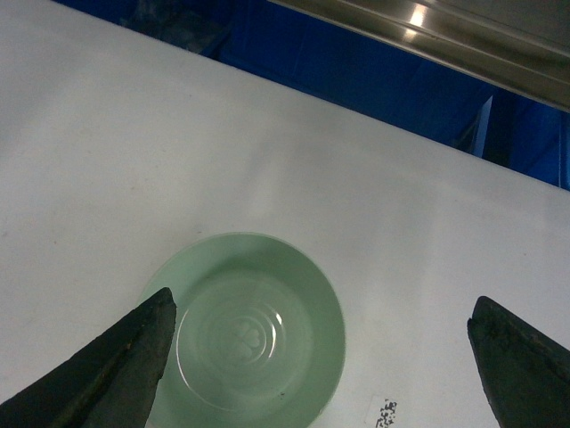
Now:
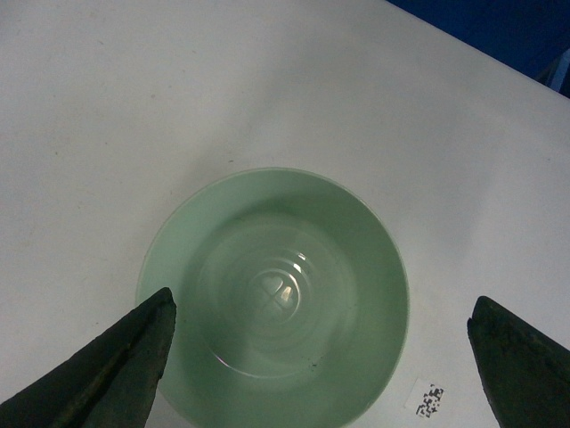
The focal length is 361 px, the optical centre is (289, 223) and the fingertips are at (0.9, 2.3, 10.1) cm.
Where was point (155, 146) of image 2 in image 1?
[136, 227]
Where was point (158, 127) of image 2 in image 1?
[138, 212]
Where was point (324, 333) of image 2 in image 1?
[288, 366]
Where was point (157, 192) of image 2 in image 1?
[139, 263]
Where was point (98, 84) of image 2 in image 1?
[87, 184]
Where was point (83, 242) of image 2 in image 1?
[79, 312]
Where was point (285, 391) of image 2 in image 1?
[257, 419]
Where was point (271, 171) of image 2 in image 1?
[231, 236]
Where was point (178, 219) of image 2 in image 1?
[158, 281]
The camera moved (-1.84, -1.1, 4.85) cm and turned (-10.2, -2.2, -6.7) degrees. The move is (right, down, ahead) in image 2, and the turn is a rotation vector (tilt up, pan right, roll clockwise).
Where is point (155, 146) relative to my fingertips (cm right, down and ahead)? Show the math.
Same point in image 1: (136, 227)
Lens distortion: small
With the camera's turn undone = (136, 227) rotated by (10.2, 2.2, 6.7) degrees = (154, 145)
Parallax in x = 154 - 155 = -1 px, too small to triangulate
Depth by eye ~ 20.4 cm
Right of the camera = (x - centre x) * depth / focal length = (155 - 289) * 20.4 / 361 = -7.6 cm
Down from the camera = (y - centre y) * depth / focal length = (146 - 223) * 20.4 / 361 = -4.4 cm
Offset = (right, down, depth) - fingertips = (-7.6, -4.4, 20.4) - (0.9, 2.3, 10.1) = (-8.5, -6.7, 10.3) cm
Between the fingers? no
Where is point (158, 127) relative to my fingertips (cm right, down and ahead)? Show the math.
Same point in image 1: (138, 212)
Lens distortion: small
With the camera's turn undone = (138, 212) rotated by (10.2, 2.2, 6.7) degrees = (157, 130)
Parallax in y = 130 - 127 = 3 px, too small to triangulate
Depth by eye ~ 20.6 cm
Right of the camera = (x - centre x) * depth / focal length = (158 - 289) * 20.6 / 361 = -7.5 cm
Down from the camera = (y - centre y) * depth / focal length = (127 - 223) * 20.6 / 361 = -5.5 cm
Offset = (right, down, depth) - fingertips = (-7.5, -5.5, 20.6) - (0.9, 2.3, 10.1) = (-8.4, -7.8, 10.5) cm
Between the fingers? no
